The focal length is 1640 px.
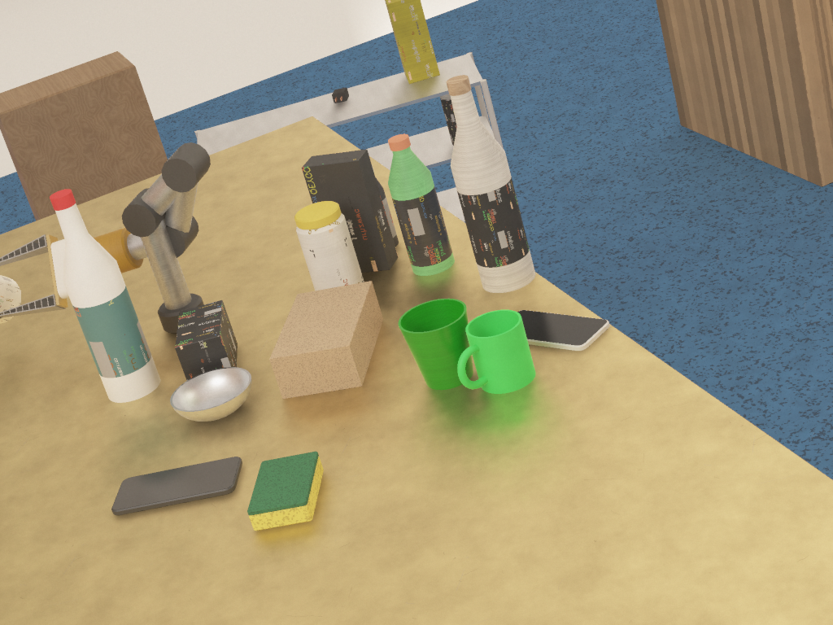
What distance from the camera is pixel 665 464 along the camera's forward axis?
5.829 feet

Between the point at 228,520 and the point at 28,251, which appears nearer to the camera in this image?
the point at 228,520

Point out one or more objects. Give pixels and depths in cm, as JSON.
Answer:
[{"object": "bottle", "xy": [487, 198], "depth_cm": 219.5}, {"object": "cup", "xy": [438, 340], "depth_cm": 201.0}]

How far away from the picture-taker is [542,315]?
7.047 feet

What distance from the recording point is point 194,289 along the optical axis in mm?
2551

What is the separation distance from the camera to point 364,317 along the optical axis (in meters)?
2.182

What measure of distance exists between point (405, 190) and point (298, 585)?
0.738 meters

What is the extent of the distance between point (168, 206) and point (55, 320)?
0.365 metres

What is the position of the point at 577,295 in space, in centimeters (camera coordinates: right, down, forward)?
(42.1, -4.3, 426.9)

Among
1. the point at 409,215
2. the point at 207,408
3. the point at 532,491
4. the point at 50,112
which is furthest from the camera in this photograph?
the point at 50,112

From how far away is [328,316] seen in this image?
2186 mm

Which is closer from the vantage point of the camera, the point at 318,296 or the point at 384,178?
the point at 318,296

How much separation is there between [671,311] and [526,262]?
6.141 ft

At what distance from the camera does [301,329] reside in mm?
2169

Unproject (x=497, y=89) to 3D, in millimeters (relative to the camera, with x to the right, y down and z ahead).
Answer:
(291, -801, 5897)

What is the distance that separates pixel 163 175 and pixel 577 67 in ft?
12.382

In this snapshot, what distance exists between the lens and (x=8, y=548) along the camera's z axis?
1980 mm

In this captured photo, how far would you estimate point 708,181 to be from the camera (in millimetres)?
4705
